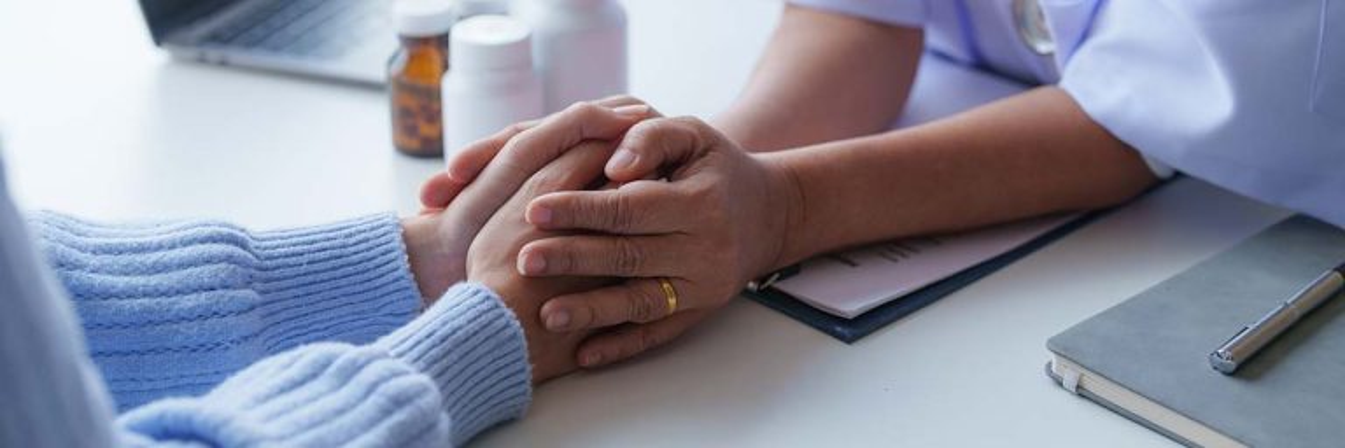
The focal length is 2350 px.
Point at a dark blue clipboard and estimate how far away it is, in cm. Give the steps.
Pixel: (904, 301)
Edge pixels: (757, 301), (1097, 214)
Apparent size = √((1097 − 757)² + (301 − 214)²) = 351 px
Real size ≈ 22.0 cm
Distance from the camera = focal length × real size ÷ apparent size = 2350 × 22.0 ÷ 351 = 147.3 cm
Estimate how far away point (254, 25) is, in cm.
191.3
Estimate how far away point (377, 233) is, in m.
1.47
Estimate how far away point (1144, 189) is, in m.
1.64
